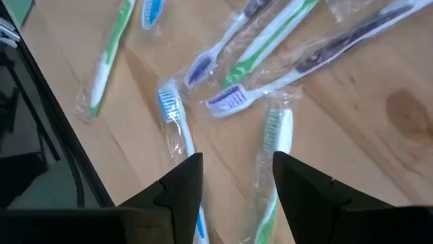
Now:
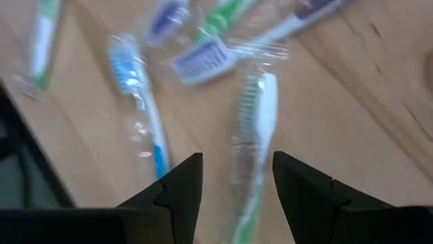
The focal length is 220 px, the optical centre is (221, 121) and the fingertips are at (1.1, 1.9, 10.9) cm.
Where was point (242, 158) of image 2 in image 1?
[264, 171]
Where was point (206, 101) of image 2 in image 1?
[231, 130]
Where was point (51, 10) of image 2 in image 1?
[110, 59]
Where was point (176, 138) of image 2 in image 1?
[206, 157]
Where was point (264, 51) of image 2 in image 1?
[277, 93]
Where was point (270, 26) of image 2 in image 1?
[278, 77]
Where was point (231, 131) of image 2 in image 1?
[255, 150]
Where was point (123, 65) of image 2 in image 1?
[168, 102]
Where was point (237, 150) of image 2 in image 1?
[261, 165]
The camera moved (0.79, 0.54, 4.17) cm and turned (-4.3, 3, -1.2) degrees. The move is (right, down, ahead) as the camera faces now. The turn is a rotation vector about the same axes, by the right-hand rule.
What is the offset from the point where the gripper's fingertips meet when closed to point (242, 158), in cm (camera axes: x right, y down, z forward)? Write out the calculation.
In image 1: (264, 171)
Lens distortion: small
Corrected for the turn = (264, 171) rotated by (4.3, -3, 1.2) degrees = (251, 154)
Parallax in x = 251 - 242 = 9 px, too small to triangulate
Depth by eye ≈ 12.3 cm
Right of the camera = (x - centre x) × depth / focal length = (242 - 221) × 12.3 / 220 = 1.2 cm
Down from the camera = (y - centre y) × depth / focal length = (158 - 121) × 12.3 / 220 = 2.1 cm
Offset = (right, down, depth) - fingertips = (1.2, 2.1, 12.3) - (1.1, 1.9, 10.9) = (0.1, 0.2, 1.4) cm
If I closed now, would that point be between the fingertips? maybe
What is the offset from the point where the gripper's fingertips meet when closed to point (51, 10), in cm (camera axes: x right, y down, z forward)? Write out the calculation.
In image 1: (110, 59)
Lens distortion: small
Corrected for the turn = (110, 59) rotated by (4.3, -3, 1.2) degrees = (94, 36)
Parallax in x = 94 - 51 = 43 px
Pixels from centre = 94 - 221 = -127 px
Depth = (focal length × move right - pixels from centre × move ahead) / parallax = (220 × 0.79 - (-127) × 4.17) / 43 = (173.8 - (-529.59)) / 43 = 703.39 / 43 = 16.4 cm
Right of the camera ≈ -12.9 cm
Down from the camera ≈ -8.4 cm
Offset = (right, down, depth) - fingertips = (-12.9, -8.4, 16.4) - (1.1, 1.9, 10.9) = (-14.0, -10.3, 5.5) cm
If I closed now, would that point be between the fingertips? no
